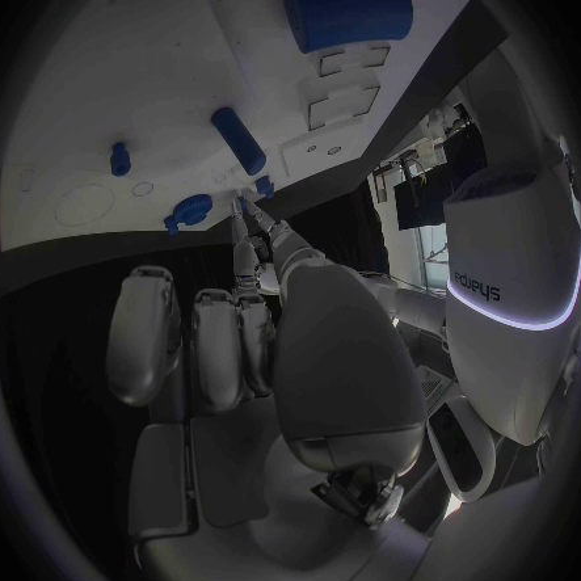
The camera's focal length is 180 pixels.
1. closer one? point column 408, row 164 / point column 231, row 164
Point column 231, row 164
2. what depth is point column 383, row 205 at
A rough figure will do.
381 centimetres
3. What's the camera depth reading for point column 390, row 171? A rough figure will do.
337 centimetres
4. Along the viewing direction, how far away is point column 220, row 238? A rough figure will do.
63 centimetres
5. Is it the case that point column 409, row 205 lies farther from the camera than point column 133, row 228? True or false?
True
6. Between point column 390, row 171 and point column 220, row 238, what's the distance? A rough figure will do.
430 centimetres
